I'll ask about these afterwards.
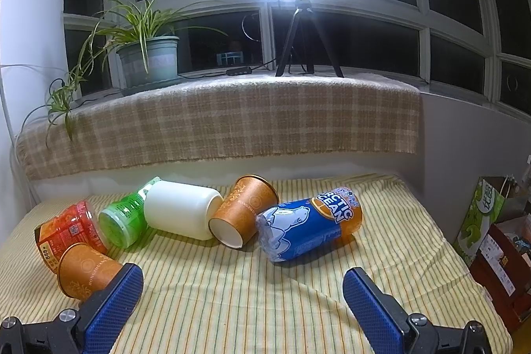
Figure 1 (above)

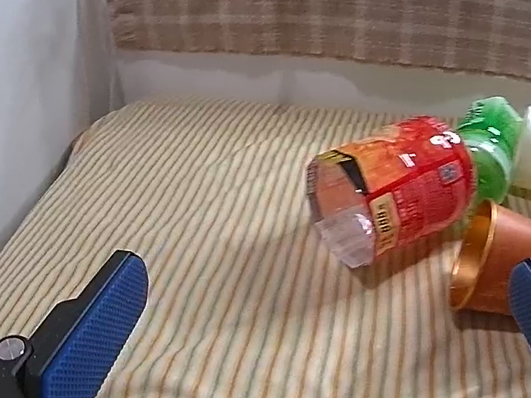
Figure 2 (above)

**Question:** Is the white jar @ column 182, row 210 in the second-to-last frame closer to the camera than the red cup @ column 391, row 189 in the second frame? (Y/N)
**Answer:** N

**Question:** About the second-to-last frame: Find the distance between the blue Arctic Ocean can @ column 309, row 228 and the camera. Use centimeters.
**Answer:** Approx. 26.2 cm

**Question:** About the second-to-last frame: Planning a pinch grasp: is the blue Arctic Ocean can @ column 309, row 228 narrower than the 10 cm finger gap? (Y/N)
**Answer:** Y

